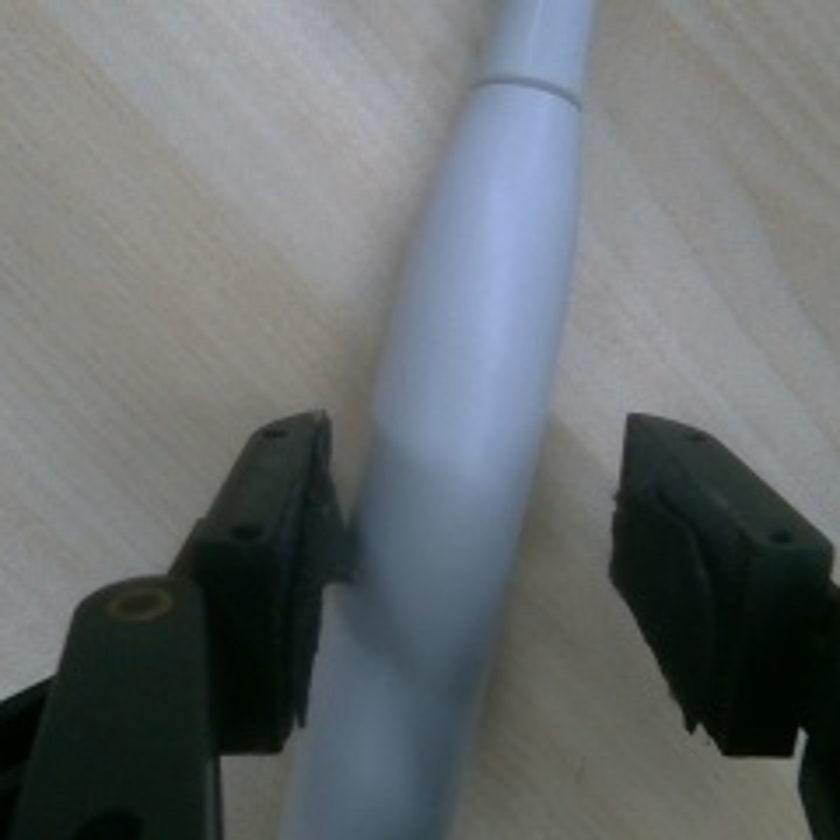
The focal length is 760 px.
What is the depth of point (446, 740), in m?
0.108
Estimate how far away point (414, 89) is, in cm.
12.0
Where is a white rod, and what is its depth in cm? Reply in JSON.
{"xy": [484, 285], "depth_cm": 10.8}
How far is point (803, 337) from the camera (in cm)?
12.7
